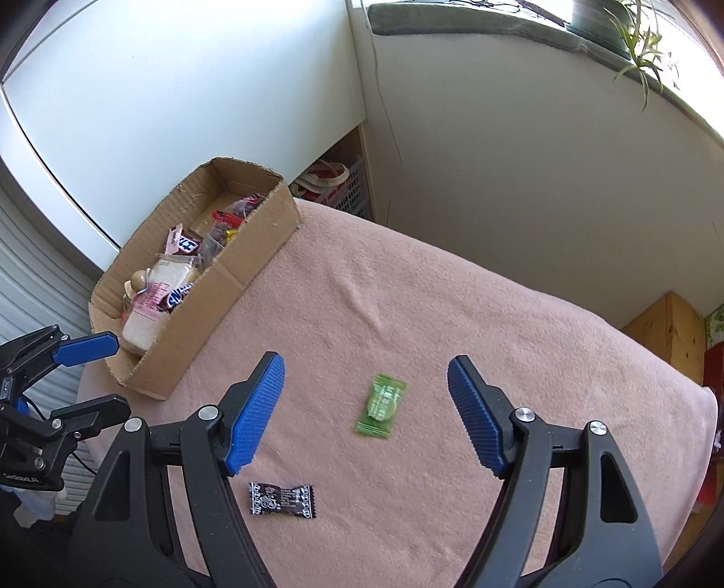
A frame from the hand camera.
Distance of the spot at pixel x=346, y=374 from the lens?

~0.210 metres

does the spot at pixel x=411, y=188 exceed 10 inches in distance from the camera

yes

